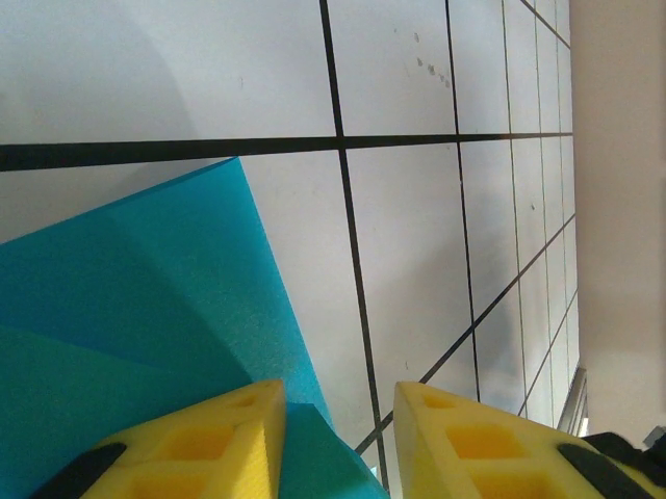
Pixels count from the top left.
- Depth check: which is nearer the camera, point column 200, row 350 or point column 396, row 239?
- Point column 200, row 350.
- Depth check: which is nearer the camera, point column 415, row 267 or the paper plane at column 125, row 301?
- The paper plane at column 125, row 301.
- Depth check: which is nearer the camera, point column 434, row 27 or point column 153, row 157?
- Point column 153, row 157.
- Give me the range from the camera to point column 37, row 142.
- 6.5cm.
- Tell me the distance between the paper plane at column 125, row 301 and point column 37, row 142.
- 2.9cm.
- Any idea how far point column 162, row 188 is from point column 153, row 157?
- 0.7cm.
